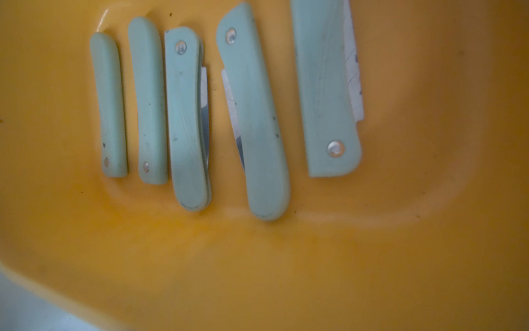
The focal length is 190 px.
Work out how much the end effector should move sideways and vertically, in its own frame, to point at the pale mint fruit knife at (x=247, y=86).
Shift 7 mm left and 79 mm up.
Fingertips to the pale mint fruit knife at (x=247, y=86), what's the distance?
That's about 90 mm.
